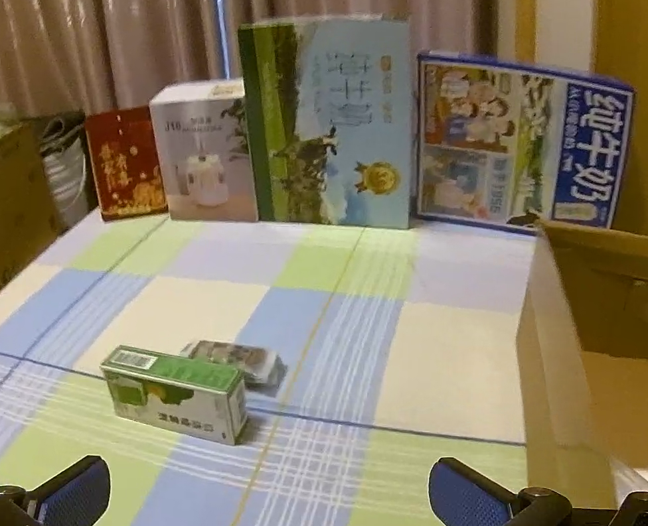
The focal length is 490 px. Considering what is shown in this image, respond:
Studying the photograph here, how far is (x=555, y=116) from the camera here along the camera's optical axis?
0.56 meters

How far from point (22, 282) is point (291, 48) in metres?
0.46

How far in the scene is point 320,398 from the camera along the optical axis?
0.41 meters

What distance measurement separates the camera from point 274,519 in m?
0.30

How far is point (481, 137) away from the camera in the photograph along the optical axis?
1.991ft

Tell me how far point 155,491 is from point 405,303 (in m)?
0.31

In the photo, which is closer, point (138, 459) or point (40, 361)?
point (138, 459)

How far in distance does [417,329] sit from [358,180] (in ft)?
0.77

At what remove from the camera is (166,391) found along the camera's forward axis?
0.36 metres

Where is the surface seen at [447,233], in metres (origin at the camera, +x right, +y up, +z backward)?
(0.164, 0.041, -0.649)

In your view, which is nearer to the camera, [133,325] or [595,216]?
[133,325]

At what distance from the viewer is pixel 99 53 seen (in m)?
1.48

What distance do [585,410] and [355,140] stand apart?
0.45 metres

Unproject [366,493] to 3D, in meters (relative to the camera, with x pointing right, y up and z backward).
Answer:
(0.033, -0.160, -0.323)

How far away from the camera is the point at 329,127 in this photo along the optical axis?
604 mm

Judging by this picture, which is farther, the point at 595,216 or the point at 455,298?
the point at 595,216

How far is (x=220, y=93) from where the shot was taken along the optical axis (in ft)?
2.02
